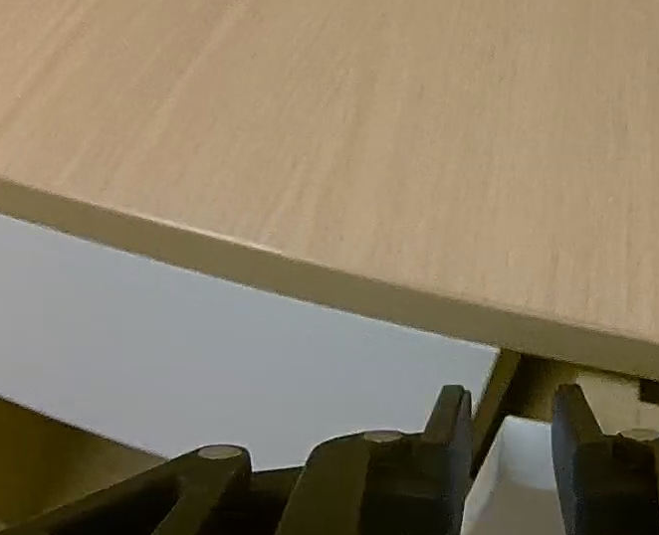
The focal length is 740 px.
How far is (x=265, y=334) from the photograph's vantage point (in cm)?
20.6

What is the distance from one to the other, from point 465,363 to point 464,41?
10.6cm

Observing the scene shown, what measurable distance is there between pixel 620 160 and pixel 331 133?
0.268 ft

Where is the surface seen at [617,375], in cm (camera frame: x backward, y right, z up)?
(-17.7, 7.1, -2.8)

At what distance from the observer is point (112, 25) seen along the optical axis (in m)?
0.231

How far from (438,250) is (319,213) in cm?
3.1

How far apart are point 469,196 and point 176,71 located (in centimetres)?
9.6

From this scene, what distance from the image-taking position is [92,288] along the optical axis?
218 millimetres

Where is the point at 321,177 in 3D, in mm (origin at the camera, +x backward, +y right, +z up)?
(-194, -2, 23)

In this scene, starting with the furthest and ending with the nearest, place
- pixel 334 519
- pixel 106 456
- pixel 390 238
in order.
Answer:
pixel 106 456 > pixel 390 238 > pixel 334 519

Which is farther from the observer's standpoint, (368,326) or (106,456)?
(106,456)

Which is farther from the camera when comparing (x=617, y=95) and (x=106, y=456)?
(x=106, y=456)

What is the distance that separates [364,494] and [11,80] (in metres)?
0.184

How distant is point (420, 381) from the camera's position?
19.8 centimetres

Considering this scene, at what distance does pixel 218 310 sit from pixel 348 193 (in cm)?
4.9

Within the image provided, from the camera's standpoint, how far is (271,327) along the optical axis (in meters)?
0.203

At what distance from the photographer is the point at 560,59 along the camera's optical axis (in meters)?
0.226

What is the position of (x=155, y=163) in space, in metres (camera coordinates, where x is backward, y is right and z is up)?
(-0.195, -0.047, 0.027)

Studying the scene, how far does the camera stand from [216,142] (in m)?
0.200

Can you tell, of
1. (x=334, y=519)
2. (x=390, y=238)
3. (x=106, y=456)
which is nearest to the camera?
(x=334, y=519)

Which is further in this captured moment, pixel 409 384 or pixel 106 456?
pixel 106 456

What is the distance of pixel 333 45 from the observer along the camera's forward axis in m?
0.226

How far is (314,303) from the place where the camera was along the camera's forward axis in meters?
0.188
